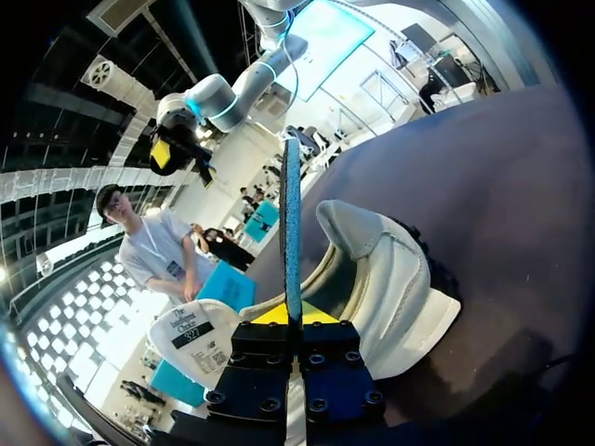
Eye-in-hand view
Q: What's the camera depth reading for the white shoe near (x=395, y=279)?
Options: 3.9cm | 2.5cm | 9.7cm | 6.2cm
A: 9.7cm
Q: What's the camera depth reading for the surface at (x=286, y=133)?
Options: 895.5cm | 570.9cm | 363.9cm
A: 363.9cm
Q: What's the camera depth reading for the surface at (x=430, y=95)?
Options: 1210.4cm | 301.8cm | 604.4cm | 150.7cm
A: 150.7cm
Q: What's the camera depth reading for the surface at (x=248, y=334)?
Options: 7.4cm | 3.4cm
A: 7.4cm
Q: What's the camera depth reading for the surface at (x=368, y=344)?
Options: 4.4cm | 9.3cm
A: 9.3cm
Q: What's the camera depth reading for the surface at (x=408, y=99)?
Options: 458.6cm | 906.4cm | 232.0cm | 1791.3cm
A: 232.0cm
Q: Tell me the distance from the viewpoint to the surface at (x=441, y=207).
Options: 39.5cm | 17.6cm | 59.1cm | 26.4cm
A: 17.6cm
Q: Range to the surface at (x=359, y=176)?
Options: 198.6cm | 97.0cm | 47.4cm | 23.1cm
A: 47.4cm
